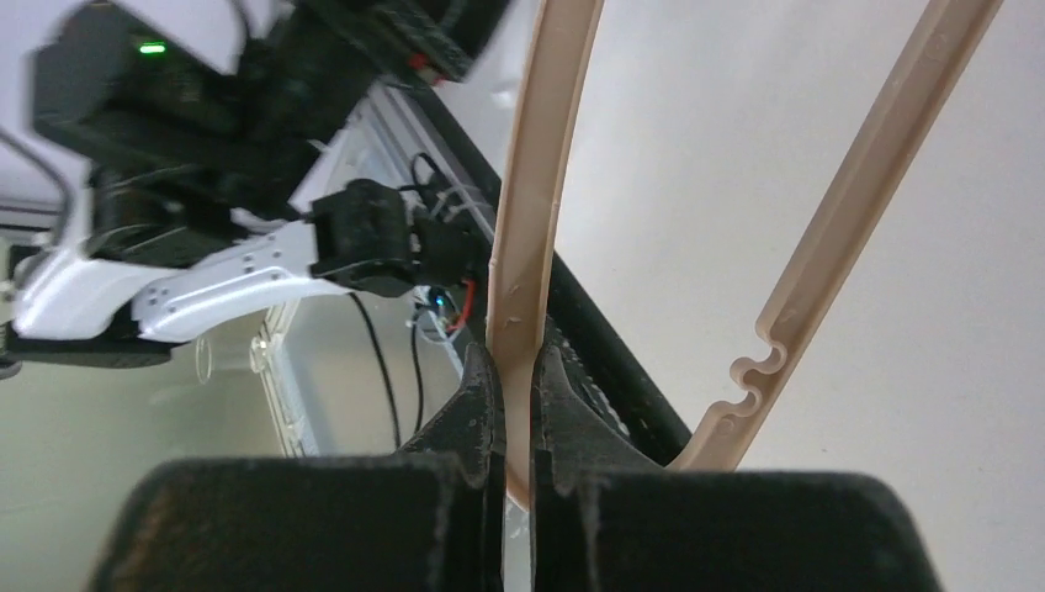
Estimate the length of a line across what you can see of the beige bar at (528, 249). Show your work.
Physical size ≈ 1.5 cm
Edge pixels: (493, 244), (552, 253)
Size in pixels = √((552 - 493)² + (253 - 244)²) = 60 px
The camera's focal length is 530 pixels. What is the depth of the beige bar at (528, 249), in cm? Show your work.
Distance = focal length · physical size / size in pixels = 530 · 1.5 / 60 = 13.2 cm
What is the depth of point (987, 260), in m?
0.249
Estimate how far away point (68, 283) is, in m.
0.359
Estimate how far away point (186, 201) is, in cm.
28.9
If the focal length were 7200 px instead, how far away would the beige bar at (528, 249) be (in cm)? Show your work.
Distance = focal length · physical size / size in pixels = 7200 · 1.5 / 60 = 180.0 cm
